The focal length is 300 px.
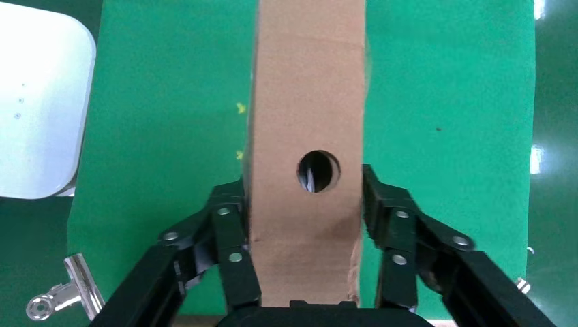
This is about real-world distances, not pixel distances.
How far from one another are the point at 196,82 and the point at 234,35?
3.10 inches

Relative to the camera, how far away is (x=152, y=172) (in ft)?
1.197

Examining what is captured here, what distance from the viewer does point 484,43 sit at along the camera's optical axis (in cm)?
42.7

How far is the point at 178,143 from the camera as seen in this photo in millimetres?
370

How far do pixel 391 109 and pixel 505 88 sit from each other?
173mm

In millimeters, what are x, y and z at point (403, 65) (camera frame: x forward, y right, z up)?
(417, 159, 143)

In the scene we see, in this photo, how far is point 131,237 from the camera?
35.6cm

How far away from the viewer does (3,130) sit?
399 mm

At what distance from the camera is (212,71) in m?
0.381

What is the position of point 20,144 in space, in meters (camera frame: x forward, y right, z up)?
(0.399, -0.367, 0.030)

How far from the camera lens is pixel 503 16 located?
43.2 centimetres

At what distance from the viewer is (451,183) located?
41.0 centimetres

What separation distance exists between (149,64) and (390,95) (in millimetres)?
322

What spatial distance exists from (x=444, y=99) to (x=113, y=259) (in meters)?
0.479

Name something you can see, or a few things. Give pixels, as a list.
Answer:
- cardboard box (307,122)
